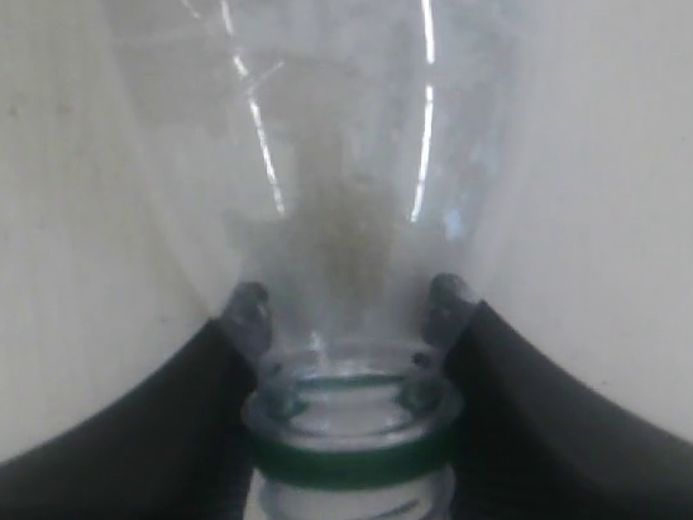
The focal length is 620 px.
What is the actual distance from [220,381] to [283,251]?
1.80 inches

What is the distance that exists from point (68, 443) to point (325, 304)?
0.203 ft

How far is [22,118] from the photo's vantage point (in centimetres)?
12.7

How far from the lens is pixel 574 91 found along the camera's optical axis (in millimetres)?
122

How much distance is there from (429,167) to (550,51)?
0.107 ft

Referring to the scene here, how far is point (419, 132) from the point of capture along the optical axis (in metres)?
0.126

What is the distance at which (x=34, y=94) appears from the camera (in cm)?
12.6

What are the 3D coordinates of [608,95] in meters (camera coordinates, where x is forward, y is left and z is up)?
(0.122, -0.052, 0.032)

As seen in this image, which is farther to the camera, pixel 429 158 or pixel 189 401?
pixel 429 158

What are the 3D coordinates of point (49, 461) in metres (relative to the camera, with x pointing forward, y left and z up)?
(0.069, 0.032, -0.022)

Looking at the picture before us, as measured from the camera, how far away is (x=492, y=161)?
0.126 metres

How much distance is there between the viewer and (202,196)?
131 mm

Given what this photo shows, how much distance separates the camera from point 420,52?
0.123 metres

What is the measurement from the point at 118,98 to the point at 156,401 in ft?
0.232

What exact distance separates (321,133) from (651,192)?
0.067m

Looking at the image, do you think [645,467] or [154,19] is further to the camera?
[154,19]

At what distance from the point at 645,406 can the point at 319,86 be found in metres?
0.094

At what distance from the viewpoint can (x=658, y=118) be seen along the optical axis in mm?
122

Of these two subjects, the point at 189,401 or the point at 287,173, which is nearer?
the point at 189,401

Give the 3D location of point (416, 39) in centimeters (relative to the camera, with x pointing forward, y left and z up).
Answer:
(12.3, -1.4, 4.4)

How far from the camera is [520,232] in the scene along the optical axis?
12.7 cm
